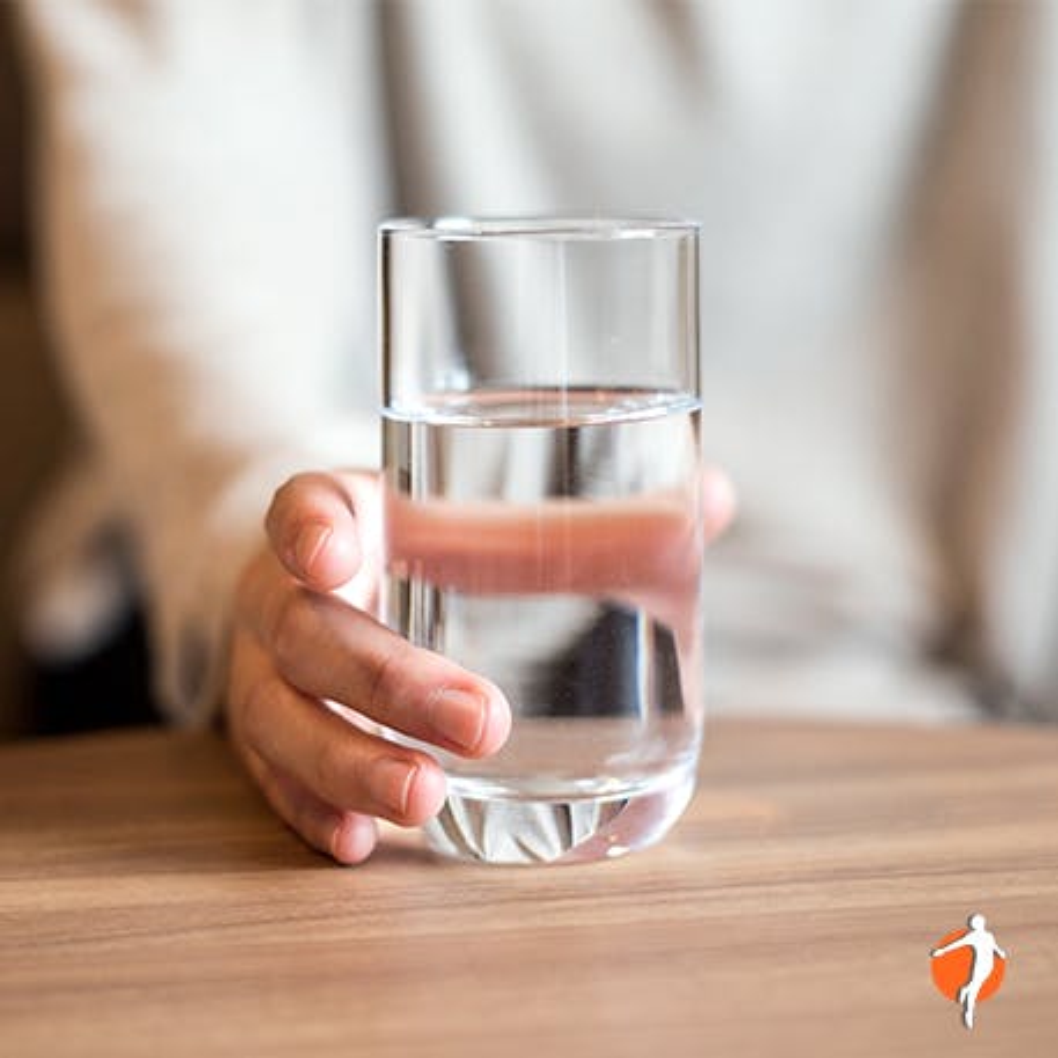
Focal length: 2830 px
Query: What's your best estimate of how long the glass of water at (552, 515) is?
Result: 0.130 meters.
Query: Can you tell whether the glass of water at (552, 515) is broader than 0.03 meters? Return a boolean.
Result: True
